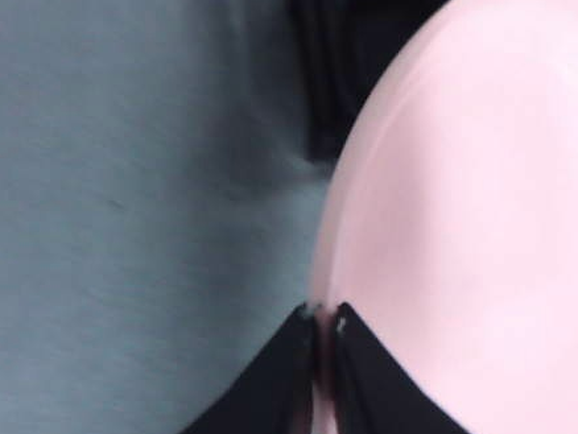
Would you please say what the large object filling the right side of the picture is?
It is a pale pink round dish, such as a plate or shallow bowl.
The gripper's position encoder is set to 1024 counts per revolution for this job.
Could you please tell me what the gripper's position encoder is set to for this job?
1024 counts per revolution
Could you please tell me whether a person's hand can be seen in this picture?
No, there is no person's hand in view.
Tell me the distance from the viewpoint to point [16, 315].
Seen from the camera, point [16, 315] lies at a depth of 38.5 cm.
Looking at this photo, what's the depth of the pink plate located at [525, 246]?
The pink plate located at [525, 246] lies at roughly 18.9 cm from the camera.
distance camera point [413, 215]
The estimated depth of point [413, 215] from the camera is 15.8 cm.
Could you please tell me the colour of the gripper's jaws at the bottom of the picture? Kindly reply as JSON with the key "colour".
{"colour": "black"}
